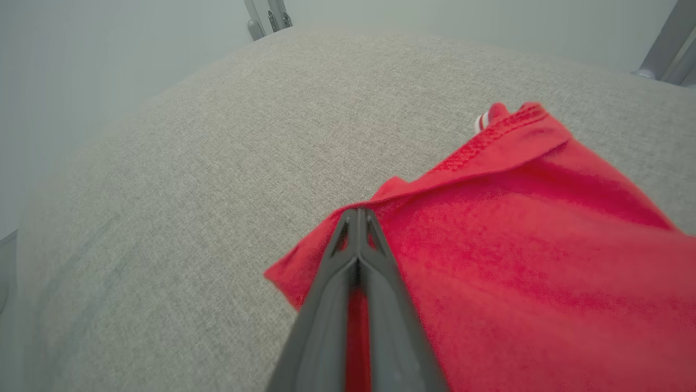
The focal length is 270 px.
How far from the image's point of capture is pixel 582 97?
18.5 cm

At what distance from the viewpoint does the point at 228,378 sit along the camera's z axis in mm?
117

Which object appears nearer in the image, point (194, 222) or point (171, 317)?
point (171, 317)

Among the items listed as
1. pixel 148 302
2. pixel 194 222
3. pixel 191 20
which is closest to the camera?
pixel 148 302

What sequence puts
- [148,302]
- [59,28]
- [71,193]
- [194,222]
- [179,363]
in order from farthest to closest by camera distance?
[59,28], [71,193], [194,222], [148,302], [179,363]

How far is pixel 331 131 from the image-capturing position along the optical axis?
0.675ft

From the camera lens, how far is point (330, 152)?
19.0 centimetres

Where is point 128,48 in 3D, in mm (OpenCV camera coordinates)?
(-591, -394, 693)

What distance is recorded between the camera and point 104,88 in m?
0.685

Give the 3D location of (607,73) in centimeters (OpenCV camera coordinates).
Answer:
(21.0, -9.8, 20.6)

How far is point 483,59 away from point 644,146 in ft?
0.470

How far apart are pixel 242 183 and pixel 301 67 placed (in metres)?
0.169

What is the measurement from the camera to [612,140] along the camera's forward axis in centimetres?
15.3

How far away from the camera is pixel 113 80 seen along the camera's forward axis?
697 mm

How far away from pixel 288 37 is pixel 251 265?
359 millimetres

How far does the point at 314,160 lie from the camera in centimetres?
18.8

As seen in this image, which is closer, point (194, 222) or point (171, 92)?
point (194, 222)

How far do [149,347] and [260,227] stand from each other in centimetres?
8.4

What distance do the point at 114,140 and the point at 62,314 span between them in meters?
0.205

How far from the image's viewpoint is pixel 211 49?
84.4 centimetres

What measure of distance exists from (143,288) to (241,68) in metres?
0.282

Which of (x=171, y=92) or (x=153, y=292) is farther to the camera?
(x=171, y=92)

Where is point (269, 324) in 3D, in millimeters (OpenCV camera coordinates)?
(-37, 62, 126)
